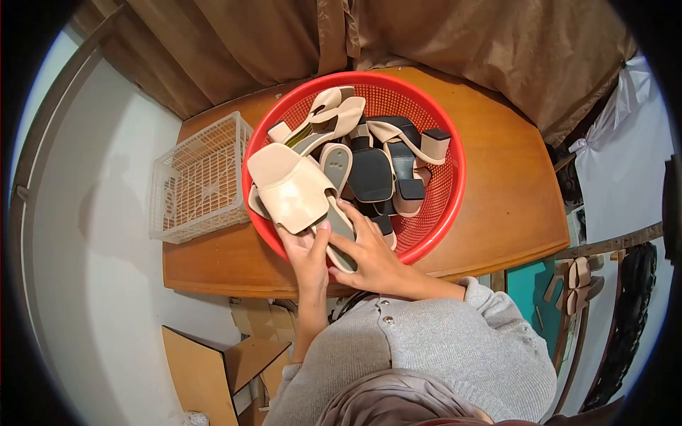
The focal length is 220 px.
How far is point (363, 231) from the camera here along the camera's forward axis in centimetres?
29.9

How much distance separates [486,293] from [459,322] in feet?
0.483

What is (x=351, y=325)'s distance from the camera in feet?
0.771

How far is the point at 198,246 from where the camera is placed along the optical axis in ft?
2.059

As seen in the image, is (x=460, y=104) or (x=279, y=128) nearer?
(x=279, y=128)

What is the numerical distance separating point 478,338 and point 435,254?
0.376 metres

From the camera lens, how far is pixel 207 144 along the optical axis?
2.074 feet

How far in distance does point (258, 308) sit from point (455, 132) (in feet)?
4.272

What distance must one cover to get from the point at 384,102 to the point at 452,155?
23.3 cm

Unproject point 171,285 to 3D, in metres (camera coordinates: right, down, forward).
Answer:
(-0.670, 0.288, 0.599)

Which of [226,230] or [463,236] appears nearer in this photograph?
[463,236]

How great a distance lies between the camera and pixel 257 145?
44.4cm

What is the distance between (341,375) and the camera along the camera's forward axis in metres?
0.176

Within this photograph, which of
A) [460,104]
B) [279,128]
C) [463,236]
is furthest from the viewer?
[460,104]

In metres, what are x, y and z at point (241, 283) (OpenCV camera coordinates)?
(-0.315, 0.218, 0.575)

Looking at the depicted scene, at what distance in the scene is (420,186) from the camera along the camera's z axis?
1.275ft

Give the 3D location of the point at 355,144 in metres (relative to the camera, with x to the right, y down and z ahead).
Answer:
(0.021, -0.160, 0.509)

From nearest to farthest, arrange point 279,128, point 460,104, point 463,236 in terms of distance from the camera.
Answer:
point 279,128 → point 463,236 → point 460,104

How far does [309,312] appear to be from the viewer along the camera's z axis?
0.966ft

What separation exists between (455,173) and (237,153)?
533 millimetres

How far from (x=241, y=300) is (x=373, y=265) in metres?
1.215

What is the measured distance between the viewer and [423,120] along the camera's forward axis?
468 millimetres
